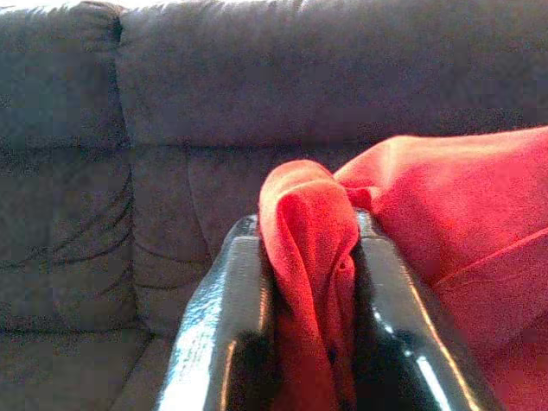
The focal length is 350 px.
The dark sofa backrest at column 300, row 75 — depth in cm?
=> 43.7 cm
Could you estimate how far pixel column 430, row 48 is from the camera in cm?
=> 41.2 cm
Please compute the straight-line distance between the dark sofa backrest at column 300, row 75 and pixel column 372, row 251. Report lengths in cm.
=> 40.8 cm
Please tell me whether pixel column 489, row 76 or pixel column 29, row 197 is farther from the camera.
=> Pixel column 29, row 197
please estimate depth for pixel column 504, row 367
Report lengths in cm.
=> 7.5 cm
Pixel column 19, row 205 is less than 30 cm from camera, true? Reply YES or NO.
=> NO
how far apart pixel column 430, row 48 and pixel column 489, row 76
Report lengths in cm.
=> 7.9 cm
